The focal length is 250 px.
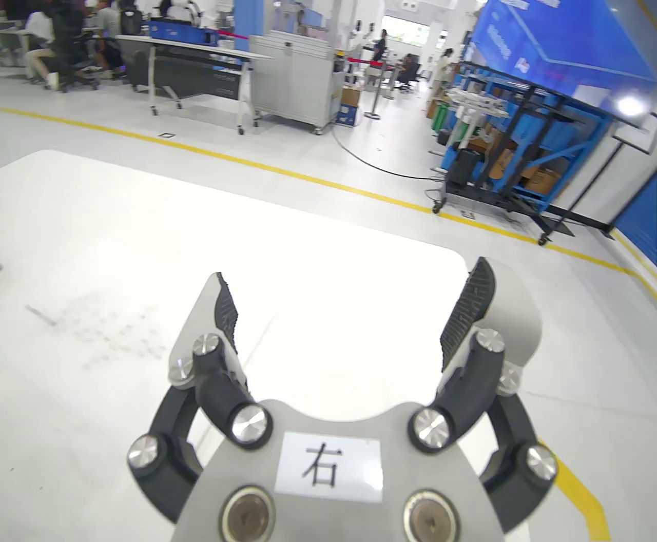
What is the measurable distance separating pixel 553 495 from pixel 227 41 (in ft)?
13.39

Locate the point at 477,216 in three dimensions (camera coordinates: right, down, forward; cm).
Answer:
(128.4, -38.3, 214.5)

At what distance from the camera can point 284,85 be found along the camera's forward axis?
2.70 metres

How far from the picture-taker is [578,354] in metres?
1.25

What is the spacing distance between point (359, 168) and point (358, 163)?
4.53 inches

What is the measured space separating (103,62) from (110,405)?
17.577 ft

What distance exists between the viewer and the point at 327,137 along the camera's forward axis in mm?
2948

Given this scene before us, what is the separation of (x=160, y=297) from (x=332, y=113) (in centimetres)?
350.4

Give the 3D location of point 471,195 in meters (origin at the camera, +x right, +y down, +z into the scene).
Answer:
(1.210, -0.562, 2.094)

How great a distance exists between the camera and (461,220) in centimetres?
204.8

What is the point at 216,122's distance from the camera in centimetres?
272.2

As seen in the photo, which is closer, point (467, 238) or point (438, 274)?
point (438, 274)

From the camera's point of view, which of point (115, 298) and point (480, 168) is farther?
point (480, 168)

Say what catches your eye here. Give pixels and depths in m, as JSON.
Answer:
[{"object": "desk", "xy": [334, 266], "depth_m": 0.423}]

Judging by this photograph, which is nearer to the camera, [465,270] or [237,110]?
[465,270]

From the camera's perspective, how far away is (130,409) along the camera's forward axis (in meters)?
0.23

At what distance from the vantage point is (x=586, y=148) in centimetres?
184.7

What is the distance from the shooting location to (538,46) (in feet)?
4.09
